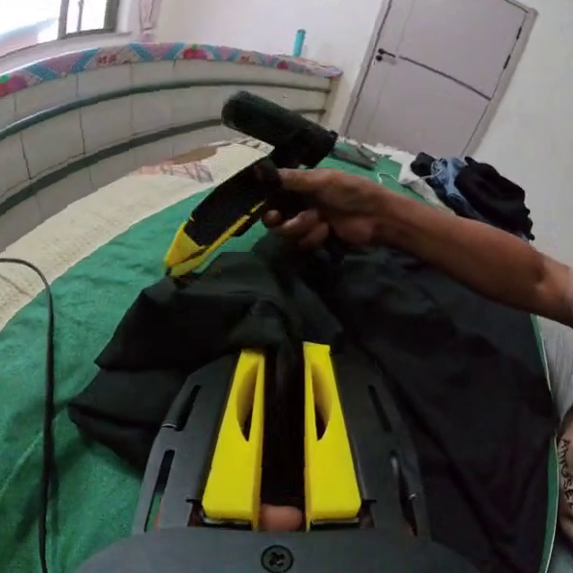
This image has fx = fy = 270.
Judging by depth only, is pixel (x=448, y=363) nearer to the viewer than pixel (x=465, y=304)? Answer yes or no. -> yes
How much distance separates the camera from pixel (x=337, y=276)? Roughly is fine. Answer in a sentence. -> Relative to the camera, pixel (x=337, y=276) sits at a depth of 345mm.
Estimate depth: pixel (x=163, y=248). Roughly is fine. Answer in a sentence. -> The range from the camera to pixel (x=163, y=248) is 330mm.
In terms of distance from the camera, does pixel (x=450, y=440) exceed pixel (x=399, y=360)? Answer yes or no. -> no
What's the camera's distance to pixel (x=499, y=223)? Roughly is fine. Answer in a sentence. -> Along the camera's viewing axis, pixel (x=499, y=223) is 637mm out.
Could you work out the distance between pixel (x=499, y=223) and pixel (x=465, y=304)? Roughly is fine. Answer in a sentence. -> The actual distance between pixel (x=499, y=223) and pixel (x=465, y=304) is close to 448mm.
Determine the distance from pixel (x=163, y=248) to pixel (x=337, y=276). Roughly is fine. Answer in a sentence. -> Pixel (x=337, y=276) lies at a distance from pixel (x=163, y=248) of about 224mm.
